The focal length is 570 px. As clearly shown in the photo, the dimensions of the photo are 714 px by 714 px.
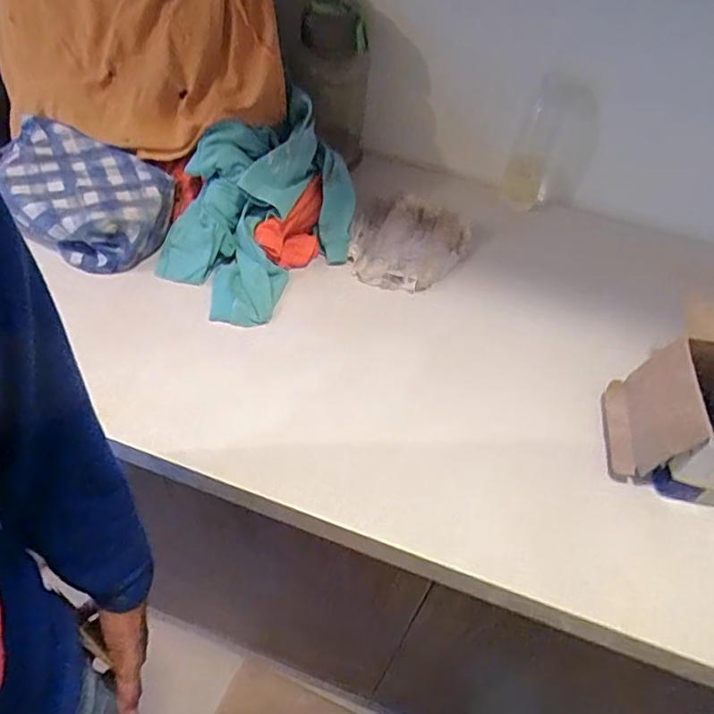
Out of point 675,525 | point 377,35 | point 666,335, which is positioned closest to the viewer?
point 675,525

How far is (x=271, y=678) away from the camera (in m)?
1.24

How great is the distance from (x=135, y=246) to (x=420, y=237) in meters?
0.36

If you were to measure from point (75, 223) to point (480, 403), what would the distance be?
0.51m

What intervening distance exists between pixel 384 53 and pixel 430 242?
27.7cm

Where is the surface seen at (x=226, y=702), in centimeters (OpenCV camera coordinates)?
(-27.4, 72.7, 120.1)

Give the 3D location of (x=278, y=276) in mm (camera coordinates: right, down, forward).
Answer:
(-97, -100, 707)

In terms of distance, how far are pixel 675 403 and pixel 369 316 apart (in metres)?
0.34

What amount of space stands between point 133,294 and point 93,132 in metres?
0.23

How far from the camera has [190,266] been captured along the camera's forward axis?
2.309ft

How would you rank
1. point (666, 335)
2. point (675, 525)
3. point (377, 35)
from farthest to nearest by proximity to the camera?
point (377, 35)
point (666, 335)
point (675, 525)

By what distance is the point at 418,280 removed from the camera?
0.72m

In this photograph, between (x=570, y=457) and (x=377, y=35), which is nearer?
(x=570, y=457)

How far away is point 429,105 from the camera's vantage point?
0.83 m

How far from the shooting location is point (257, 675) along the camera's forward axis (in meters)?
1.24

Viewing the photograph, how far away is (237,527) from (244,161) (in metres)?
0.45

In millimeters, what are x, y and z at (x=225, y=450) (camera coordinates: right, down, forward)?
(-129, 92, 563)

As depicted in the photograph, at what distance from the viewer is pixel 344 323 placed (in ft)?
2.24

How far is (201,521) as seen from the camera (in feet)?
2.39

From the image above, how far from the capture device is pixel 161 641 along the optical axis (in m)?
1.26

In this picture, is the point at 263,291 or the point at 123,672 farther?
the point at 263,291

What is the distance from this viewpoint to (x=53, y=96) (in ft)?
2.43

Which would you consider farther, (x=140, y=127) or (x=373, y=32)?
(x=373, y=32)
